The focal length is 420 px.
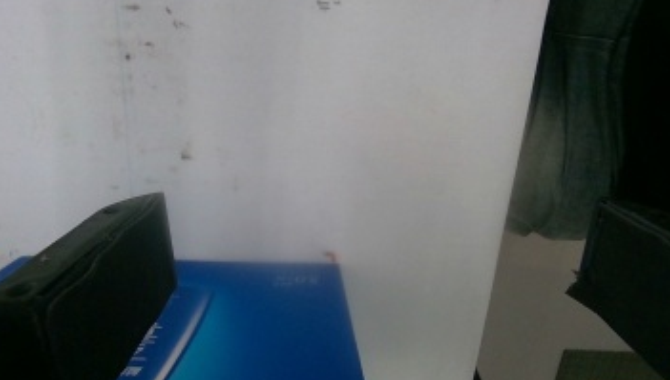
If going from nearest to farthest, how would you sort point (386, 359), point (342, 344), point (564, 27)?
point (342, 344)
point (386, 359)
point (564, 27)

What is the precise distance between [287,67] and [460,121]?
0.137 meters

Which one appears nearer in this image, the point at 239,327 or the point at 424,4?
the point at 239,327

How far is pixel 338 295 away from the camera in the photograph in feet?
0.954

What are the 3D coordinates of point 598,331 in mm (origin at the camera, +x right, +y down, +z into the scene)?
(784, 421, 1222)

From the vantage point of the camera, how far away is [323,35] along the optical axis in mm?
290

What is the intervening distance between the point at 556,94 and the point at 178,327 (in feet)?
1.433

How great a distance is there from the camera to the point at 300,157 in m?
0.313

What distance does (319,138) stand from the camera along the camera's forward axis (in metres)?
0.310

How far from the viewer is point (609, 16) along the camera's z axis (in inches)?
16.01

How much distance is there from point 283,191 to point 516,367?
3.959ft

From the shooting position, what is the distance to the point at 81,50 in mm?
277

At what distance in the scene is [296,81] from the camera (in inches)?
11.68

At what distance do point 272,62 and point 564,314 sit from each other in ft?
4.032

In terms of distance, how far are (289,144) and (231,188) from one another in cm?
5.5

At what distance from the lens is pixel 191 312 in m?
0.260

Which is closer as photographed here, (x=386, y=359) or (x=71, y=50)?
(x=71, y=50)

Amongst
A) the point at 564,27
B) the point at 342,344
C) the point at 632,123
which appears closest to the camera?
the point at 342,344

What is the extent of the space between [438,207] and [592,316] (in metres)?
1.153

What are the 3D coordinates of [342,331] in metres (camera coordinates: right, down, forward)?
(0.005, 0.085, 0.250)

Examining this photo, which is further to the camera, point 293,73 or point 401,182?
point 401,182

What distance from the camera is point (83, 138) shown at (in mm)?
293

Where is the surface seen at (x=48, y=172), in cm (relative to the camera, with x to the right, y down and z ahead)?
(-20.7, -1.2, 29.7)
